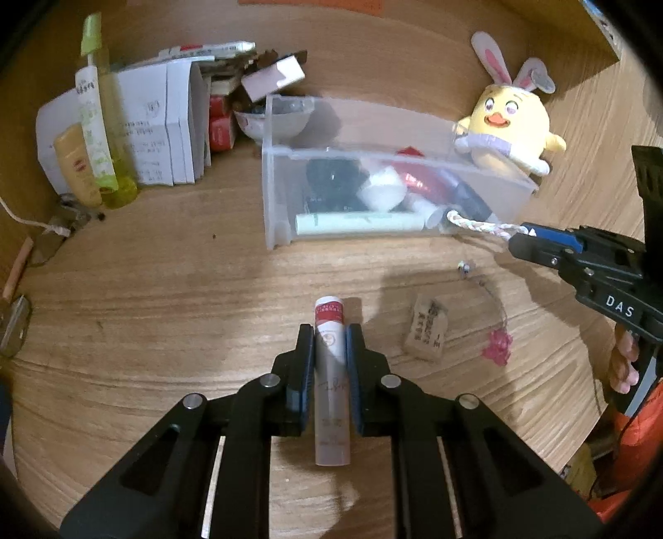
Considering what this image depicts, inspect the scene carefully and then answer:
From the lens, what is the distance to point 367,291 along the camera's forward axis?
170 millimetres

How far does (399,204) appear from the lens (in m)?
0.18

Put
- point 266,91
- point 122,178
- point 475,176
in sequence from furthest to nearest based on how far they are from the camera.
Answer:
point 266,91 → point 122,178 → point 475,176

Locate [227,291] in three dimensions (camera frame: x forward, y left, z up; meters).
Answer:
(0.155, 0.067, -0.016)

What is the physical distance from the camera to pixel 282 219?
167mm

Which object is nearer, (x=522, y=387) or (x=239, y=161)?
(x=522, y=387)

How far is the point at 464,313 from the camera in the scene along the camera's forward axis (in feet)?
0.55

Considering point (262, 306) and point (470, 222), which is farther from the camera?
point (470, 222)

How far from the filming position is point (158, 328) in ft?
0.42

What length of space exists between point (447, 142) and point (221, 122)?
29.9 centimetres

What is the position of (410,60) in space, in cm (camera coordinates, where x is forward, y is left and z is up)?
(29.5, -12.9, 33.4)

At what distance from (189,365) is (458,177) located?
219 millimetres

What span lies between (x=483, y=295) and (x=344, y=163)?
149 mm

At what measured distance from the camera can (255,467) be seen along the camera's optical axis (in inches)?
1.62

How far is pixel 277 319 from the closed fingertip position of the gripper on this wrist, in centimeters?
3.6

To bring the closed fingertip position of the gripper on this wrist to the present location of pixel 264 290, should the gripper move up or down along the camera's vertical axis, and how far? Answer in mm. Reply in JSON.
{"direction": "up", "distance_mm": 20}

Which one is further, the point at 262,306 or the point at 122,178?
the point at 122,178

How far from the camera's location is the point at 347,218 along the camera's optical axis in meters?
0.18

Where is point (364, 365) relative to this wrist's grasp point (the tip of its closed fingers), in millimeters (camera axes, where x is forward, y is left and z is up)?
(-46, -12, 0)

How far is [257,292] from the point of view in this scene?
158 mm

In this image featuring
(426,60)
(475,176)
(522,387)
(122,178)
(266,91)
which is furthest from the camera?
(426,60)

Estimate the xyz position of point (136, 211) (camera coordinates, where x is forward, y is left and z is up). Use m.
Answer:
(0.196, 0.194, 0.056)

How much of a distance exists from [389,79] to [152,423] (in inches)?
19.15

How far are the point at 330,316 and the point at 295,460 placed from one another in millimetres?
76

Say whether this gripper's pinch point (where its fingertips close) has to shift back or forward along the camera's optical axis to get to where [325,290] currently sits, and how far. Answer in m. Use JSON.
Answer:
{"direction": "forward", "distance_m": 0.036}

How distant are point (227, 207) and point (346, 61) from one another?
291 mm

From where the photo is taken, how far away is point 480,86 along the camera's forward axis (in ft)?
1.08
